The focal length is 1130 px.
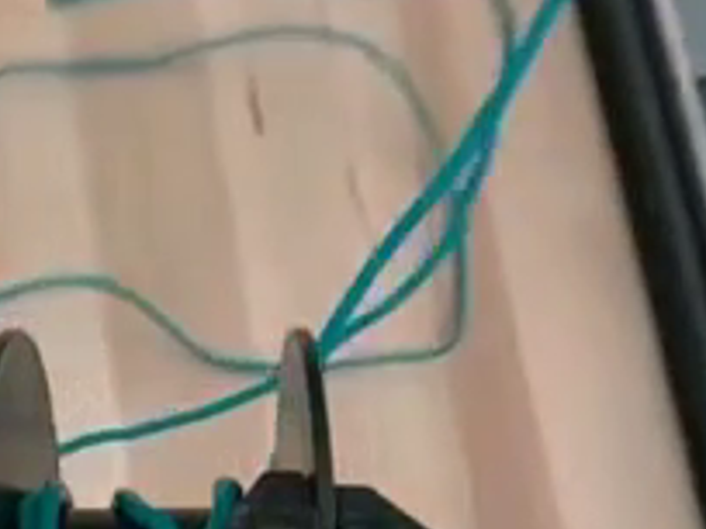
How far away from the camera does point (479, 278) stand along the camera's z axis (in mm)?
365

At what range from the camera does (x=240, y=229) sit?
1.105 ft

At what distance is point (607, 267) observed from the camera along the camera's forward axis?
0.385 metres

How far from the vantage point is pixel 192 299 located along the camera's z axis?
32.3cm

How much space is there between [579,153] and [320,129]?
95 millimetres

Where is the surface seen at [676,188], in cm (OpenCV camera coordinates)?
(10.5, -2.4, 38.8)

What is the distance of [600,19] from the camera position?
0.407 meters

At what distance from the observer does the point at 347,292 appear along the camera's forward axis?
0.340 metres

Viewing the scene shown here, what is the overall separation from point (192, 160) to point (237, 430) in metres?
0.083

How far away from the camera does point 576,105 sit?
0.402 metres

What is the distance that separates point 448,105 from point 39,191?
141 millimetres

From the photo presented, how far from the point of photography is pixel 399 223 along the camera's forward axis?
13.86 inches

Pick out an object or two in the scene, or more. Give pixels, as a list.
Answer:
- black spool (295, 413)

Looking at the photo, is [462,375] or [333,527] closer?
[333,527]

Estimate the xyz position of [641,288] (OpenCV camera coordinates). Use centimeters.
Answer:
(9.5, 0.9, 38.8)

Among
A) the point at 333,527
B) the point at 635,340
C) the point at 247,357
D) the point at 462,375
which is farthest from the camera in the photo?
the point at 635,340

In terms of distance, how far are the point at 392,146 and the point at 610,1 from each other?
0.099m
